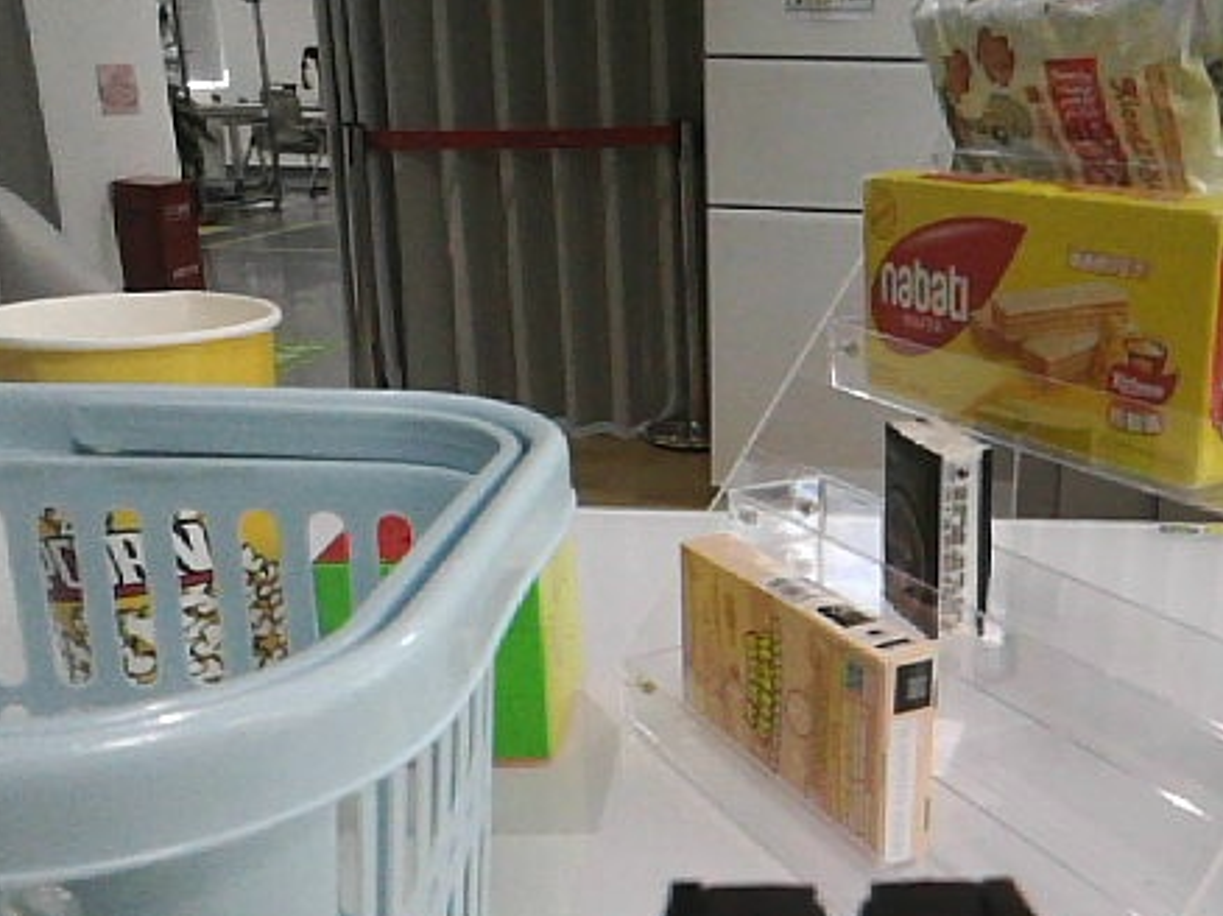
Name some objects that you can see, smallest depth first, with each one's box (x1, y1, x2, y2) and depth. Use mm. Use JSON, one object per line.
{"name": "plastic snack bag", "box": [36, 505, 288, 684], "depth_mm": 395}
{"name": "light brown box", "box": [681, 533, 935, 863], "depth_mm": 501}
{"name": "green and yellow box", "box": [313, 519, 584, 765], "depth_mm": 565}

